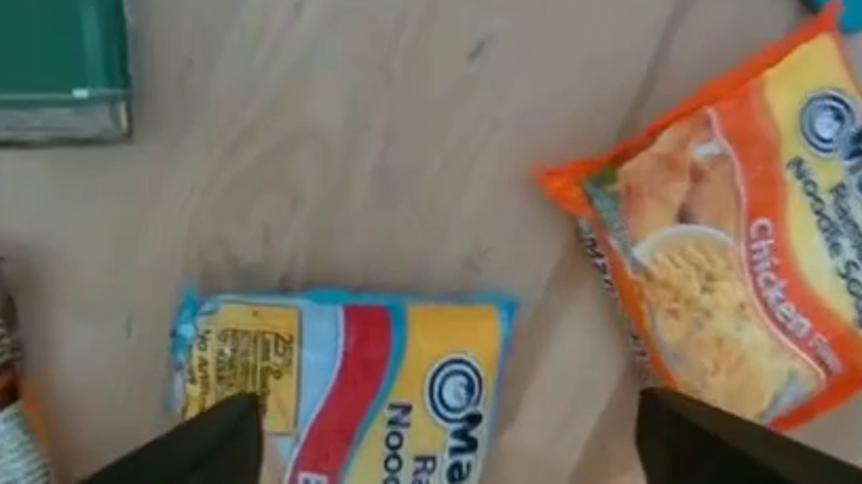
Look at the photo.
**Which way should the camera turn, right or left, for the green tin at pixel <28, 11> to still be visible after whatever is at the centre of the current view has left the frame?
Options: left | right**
left

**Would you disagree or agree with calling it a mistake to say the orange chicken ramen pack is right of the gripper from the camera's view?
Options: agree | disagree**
disagree

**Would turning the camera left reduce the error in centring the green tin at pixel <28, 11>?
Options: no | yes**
yes

